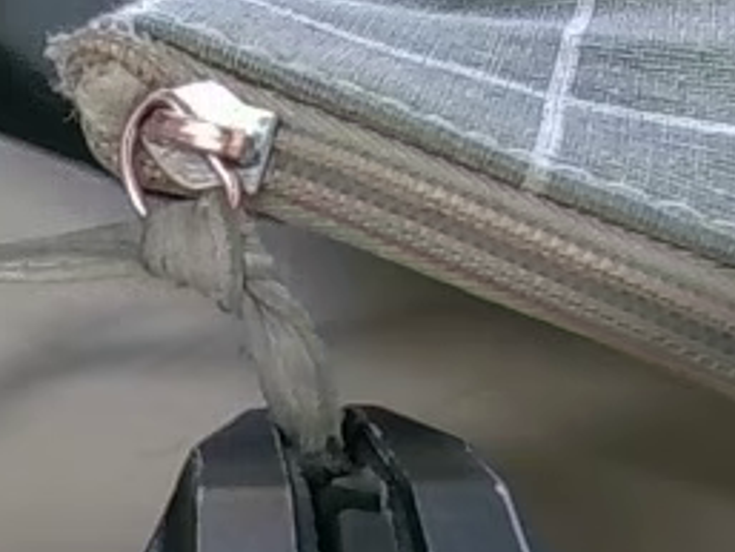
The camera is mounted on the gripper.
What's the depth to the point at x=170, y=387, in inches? That's 5.1 in.
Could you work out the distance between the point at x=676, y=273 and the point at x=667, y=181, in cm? Approximately 1.0 cm.
